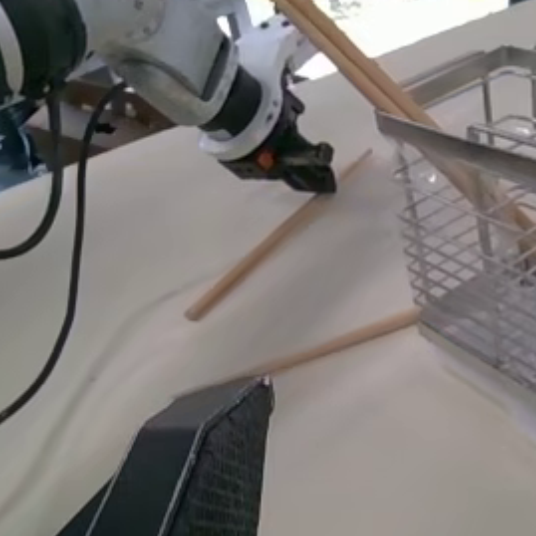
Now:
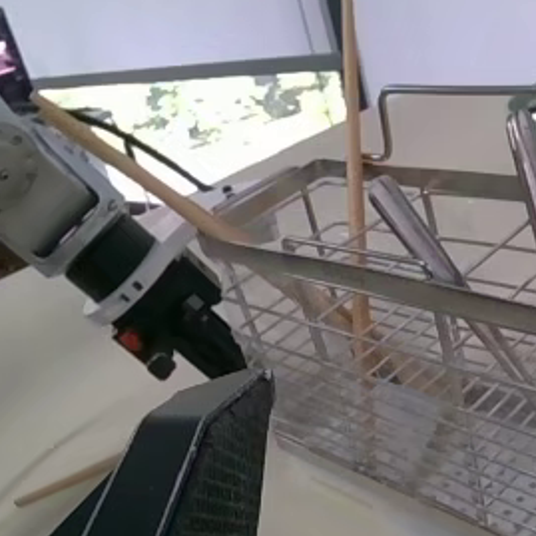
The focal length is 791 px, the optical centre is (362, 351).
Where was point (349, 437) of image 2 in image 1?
[495, 333]
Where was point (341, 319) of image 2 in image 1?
[512, 214]
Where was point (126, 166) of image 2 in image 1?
[316, 33]
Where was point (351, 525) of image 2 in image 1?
[484, 420]
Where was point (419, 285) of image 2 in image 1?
out of view
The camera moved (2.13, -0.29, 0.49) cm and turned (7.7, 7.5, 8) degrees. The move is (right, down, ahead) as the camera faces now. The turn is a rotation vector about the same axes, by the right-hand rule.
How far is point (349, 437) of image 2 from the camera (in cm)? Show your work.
In image 1: (495, 333)
Lens distortion: small
Without the rotation = (495, 333) rotated by (-7.7, -7.5, -8) degrees = (394, 428)
Parallax in x = 394 - 349 = 45 px
Pixels from centre = 394 - 362 = 32 px
Depth = (focal length · move right - pixels from centre · move ahead) / parallax = (791 · 2.13 - 32 · 0.49) / 45 = (1684.83 - 15.68) / 45 = 1669.15 / 45 = 37.1 cm
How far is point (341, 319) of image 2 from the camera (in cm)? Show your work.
In image 1: (512, 214)
Lens distortion: small
Without the rotation = (512, 214) rotated by (-7.7, -7.5, -8) degrees = (393, 311)
Parallax in x = 393 - 341 = 52 px
Pixels from centre = 393 - 362 = 31 px
Depth = (focal length · move right - pixels from centre · move ahead) / parallax = (791 · 2.13 - 31 · 0.49) / 52 = (1684.83 - 15.19) / 52 = 1669.64 / 52 = 32.1 cm
